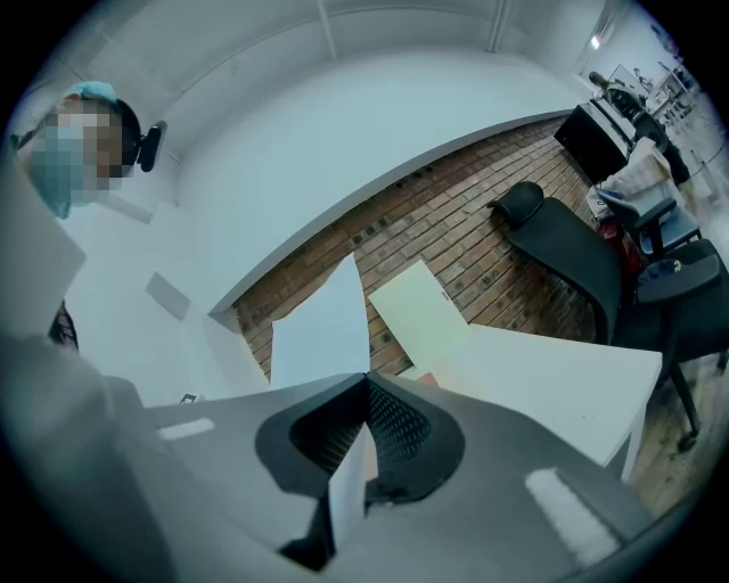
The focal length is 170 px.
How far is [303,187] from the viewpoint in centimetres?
62.2

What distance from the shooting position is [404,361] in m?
0.64

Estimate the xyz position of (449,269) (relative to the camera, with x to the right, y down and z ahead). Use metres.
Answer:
(0.337, -0.078, 0.661)

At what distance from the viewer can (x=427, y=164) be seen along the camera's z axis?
0.73m

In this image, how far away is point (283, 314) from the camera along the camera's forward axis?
729 millimetres

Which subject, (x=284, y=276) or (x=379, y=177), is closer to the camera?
(x=379, y=177)

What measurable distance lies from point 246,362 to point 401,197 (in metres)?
1.04

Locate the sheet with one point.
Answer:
(321, 331)

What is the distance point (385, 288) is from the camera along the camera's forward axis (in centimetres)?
60.7

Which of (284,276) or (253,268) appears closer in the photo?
(253,268)

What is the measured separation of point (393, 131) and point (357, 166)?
272 mm

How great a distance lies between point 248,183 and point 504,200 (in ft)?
3.70

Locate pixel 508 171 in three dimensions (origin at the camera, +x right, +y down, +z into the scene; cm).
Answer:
(77.3, -63.9, 67.0)

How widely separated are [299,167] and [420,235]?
2.000 feet

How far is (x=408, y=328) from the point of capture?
0.58 m

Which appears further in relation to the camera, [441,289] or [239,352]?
[239,352]

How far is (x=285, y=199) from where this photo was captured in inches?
24.59

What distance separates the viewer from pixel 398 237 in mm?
706
